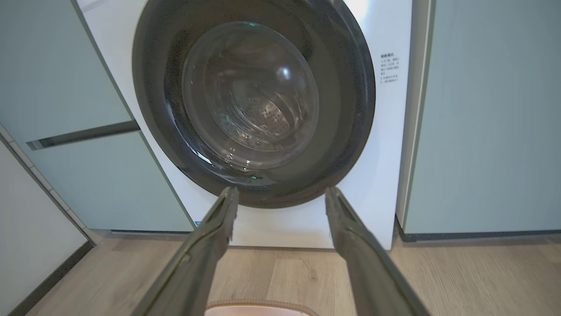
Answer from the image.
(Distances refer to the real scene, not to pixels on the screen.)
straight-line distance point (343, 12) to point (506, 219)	63.2 cm.
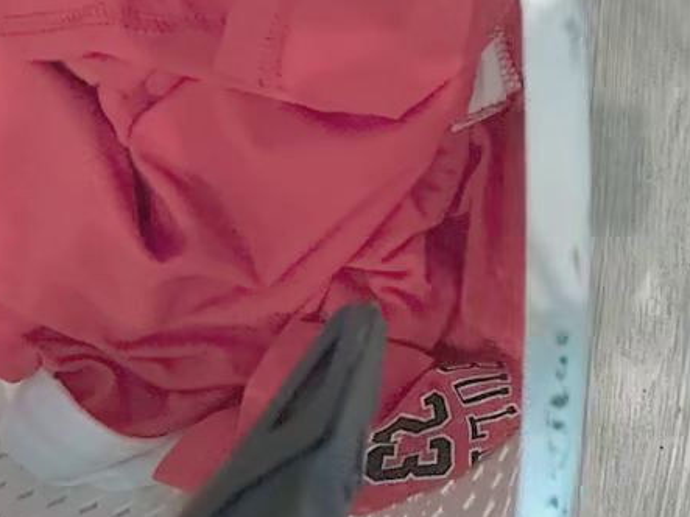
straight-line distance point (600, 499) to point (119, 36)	25.1 cm.
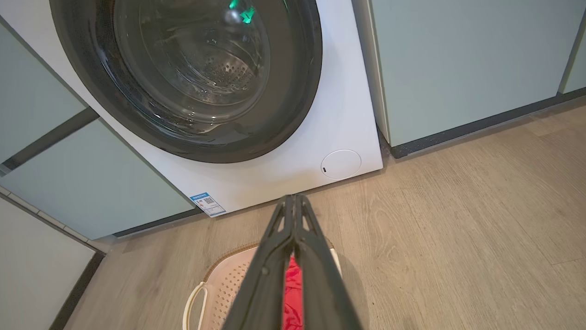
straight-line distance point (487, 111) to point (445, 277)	42.7 cm.
